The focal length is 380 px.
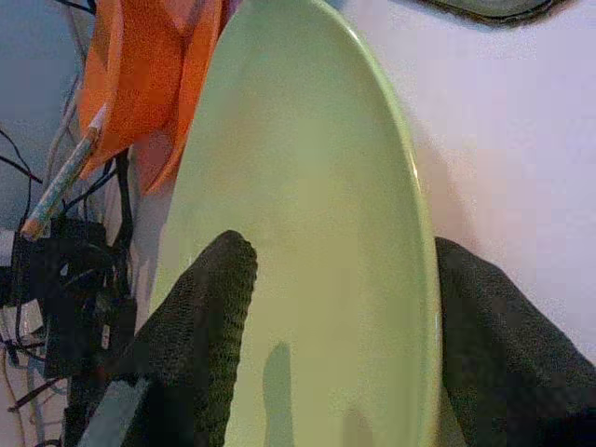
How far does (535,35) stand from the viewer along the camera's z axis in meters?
0.09

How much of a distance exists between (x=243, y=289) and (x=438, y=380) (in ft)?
0.16

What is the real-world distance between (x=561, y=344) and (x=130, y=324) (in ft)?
1.31

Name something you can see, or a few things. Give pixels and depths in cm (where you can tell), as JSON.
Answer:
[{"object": "pale green plate", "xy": [307, 214]}, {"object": "white bench", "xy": [503, 158], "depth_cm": 9.4}, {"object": "orange bowl", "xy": [150, 75], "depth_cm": 26.2}]

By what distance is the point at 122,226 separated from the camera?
0.42 meters

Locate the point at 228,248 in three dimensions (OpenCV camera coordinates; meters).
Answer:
(-0.017, 0.005, 0.091)

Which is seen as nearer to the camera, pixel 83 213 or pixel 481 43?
pixel 481 43

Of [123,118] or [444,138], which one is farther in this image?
[123,118]

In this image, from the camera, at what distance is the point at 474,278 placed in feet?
0.24

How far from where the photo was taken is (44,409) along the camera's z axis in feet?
1.71

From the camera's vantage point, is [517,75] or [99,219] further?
[99,219]

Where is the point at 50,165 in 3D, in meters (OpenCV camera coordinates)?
(-0.340, -0.086, 0.509)

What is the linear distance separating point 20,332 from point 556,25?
0.61 metres

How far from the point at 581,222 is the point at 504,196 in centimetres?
1.7

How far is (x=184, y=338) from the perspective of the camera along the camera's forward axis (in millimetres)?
63

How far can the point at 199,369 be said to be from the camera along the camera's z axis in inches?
2.56

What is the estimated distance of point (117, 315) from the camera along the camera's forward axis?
381 millimetres

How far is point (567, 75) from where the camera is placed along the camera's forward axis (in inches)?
3.33
